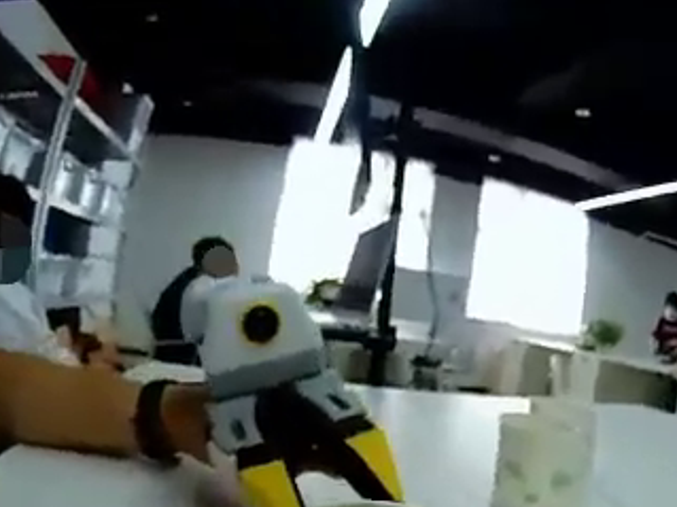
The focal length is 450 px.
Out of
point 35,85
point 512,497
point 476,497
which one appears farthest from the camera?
point 35,85

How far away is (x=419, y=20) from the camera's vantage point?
2.825 metres

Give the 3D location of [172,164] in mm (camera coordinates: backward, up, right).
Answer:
(-4671, 1029, -1802)

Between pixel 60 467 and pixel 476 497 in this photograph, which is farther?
pixel 476 497

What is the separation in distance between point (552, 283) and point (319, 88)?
339.6 centimetres

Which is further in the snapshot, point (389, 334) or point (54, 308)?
point (54, 308)

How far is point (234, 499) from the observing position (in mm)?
301

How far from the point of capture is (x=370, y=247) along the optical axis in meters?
1.096

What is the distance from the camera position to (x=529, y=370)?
13.749 ft

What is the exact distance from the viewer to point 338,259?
181.53 inches

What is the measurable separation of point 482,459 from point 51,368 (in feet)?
1.553

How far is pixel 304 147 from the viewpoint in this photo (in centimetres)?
481.9

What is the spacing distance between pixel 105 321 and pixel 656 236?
21.820 ft

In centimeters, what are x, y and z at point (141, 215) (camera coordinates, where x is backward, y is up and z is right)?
(-454.0, 47.7, -211.7)

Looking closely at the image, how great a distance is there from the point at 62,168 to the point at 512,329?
14.595 feet

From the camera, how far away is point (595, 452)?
509 millimetres

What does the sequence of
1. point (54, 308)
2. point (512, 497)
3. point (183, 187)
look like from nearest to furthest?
1. point (512, 497)
2. point (54, 308)
3. point (183, 187)

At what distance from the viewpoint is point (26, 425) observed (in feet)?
1.017

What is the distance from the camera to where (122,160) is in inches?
130.56

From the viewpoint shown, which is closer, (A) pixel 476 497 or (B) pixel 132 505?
(B) pixel 132 505

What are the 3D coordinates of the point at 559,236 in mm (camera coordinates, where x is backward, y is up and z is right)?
(-5032, 290, 2663)

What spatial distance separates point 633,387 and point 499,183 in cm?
279.4

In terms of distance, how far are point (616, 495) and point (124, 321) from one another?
183.23 inches
